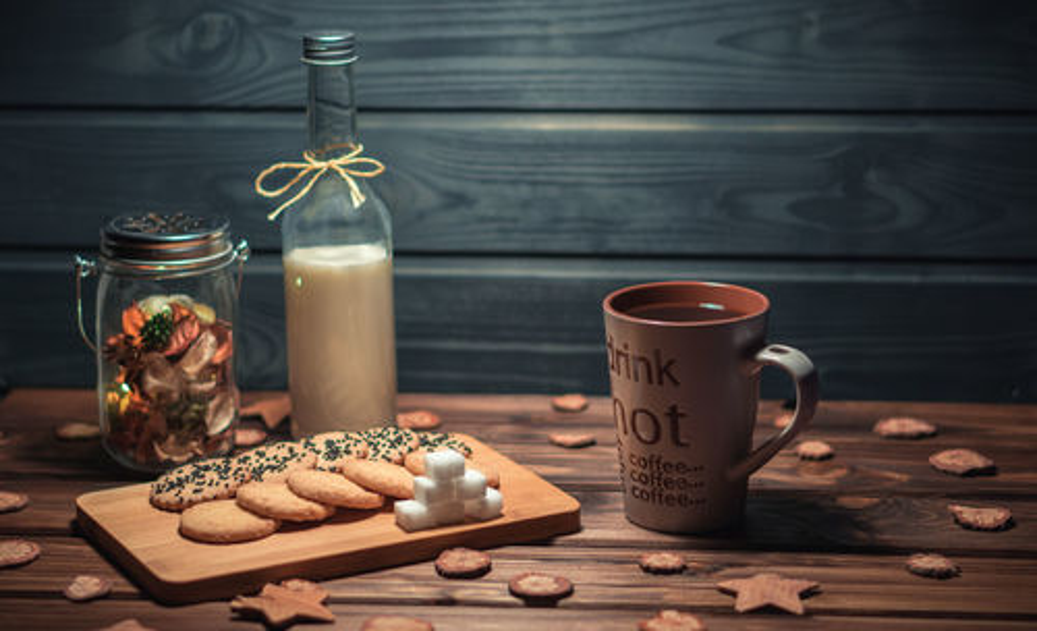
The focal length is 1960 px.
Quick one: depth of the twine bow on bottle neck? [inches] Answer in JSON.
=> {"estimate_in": 42.8}
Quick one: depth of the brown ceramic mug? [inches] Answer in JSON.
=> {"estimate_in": 37.5}
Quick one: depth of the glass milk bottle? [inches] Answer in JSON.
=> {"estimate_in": 42.4}
